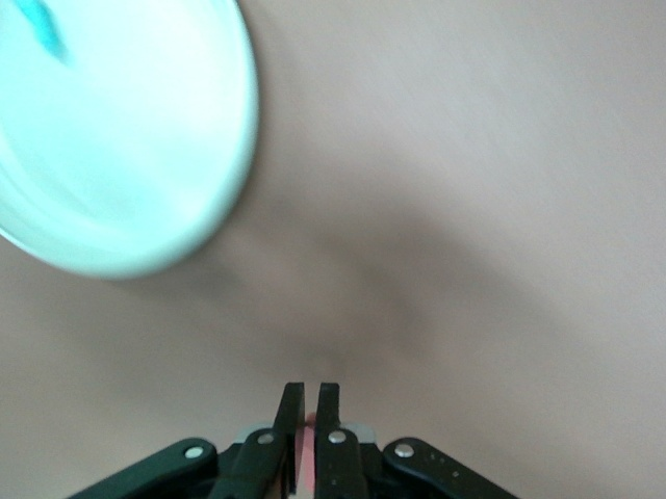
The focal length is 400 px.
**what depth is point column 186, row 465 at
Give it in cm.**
It's 10.3 cm away.

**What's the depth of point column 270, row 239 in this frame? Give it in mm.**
Estimated at 238 mm.

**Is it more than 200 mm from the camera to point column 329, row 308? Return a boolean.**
true

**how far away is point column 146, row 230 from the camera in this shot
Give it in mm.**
About 237 mm from the camera.

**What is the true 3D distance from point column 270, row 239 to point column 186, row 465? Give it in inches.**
About 5.9 in, straight-line.

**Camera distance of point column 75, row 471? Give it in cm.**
Roughly 31.2 cm from the viewpoint.

